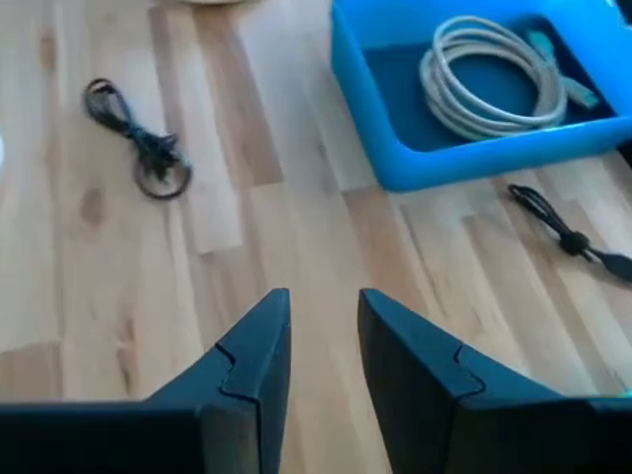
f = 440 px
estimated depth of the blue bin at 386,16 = 423 millimeters.
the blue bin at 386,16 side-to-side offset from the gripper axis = 83 millimeters to the right.
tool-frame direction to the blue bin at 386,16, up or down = Up.
